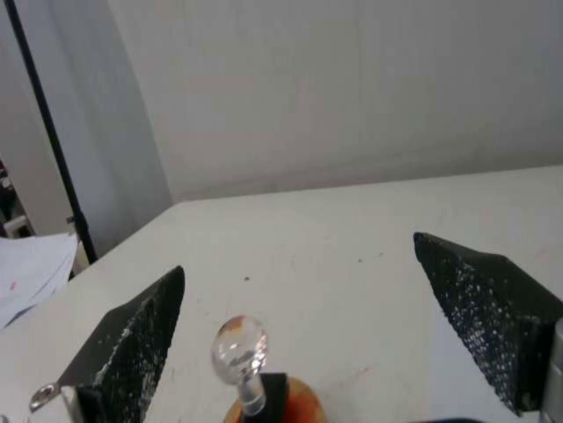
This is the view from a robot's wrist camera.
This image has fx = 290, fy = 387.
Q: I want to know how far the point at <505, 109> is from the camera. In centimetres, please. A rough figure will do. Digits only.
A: 34
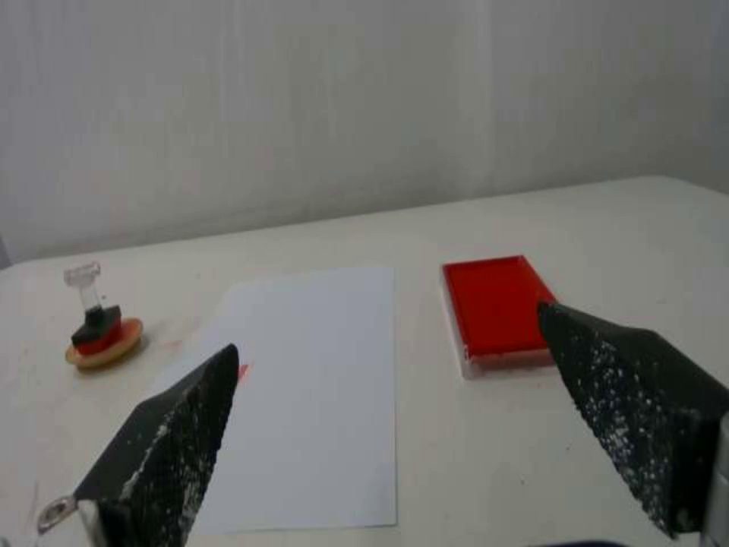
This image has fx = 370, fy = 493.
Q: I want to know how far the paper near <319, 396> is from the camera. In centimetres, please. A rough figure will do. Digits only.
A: 28
